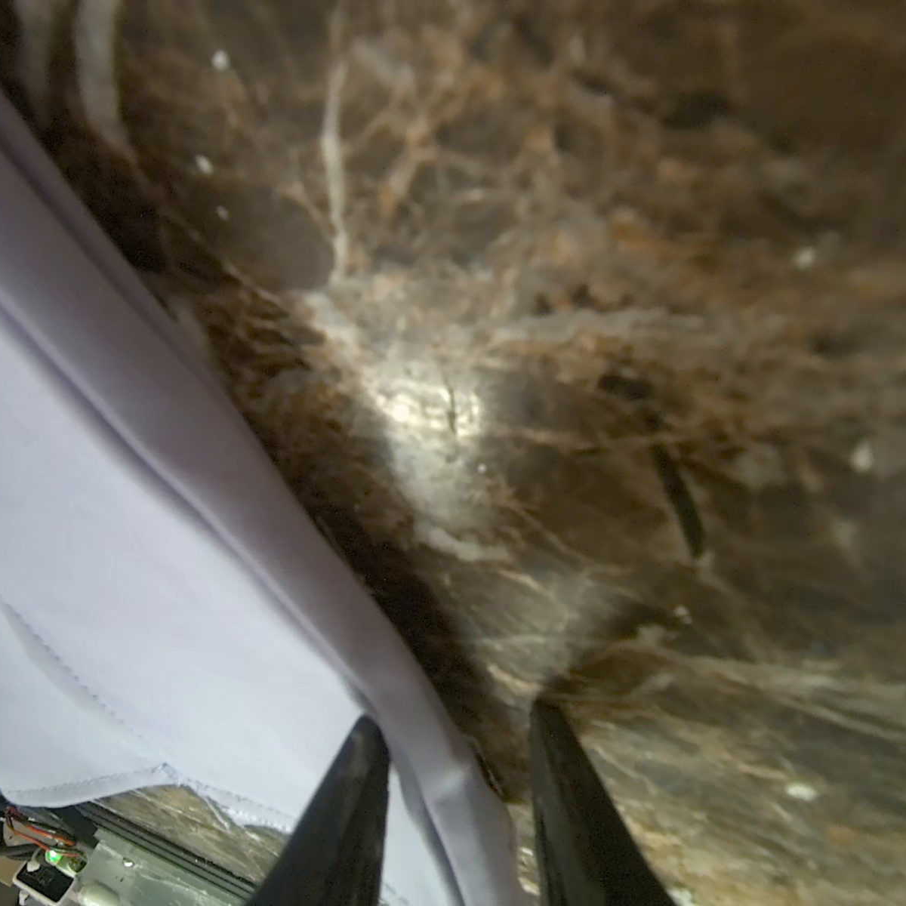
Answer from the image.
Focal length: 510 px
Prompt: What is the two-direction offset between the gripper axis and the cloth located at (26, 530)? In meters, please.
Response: 0.083 meters left / 0.032 meters up.

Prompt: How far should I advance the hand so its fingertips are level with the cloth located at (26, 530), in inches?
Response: 0.7 inches.

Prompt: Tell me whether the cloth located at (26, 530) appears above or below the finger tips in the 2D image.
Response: Above.

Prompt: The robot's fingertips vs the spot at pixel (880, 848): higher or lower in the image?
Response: Higher.

